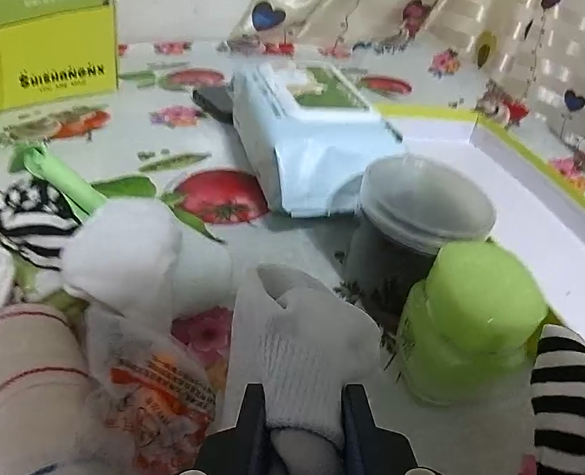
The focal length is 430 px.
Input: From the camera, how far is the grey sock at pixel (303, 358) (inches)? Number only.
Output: 4.2
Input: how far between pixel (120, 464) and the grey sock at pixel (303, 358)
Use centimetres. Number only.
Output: 6.5
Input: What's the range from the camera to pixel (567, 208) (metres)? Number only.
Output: 0.319
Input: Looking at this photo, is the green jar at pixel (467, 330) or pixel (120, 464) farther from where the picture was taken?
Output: green jar at pixel (467, 330)
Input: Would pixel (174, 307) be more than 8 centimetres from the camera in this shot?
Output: yes
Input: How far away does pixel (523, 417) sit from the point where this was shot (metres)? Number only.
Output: 0.176
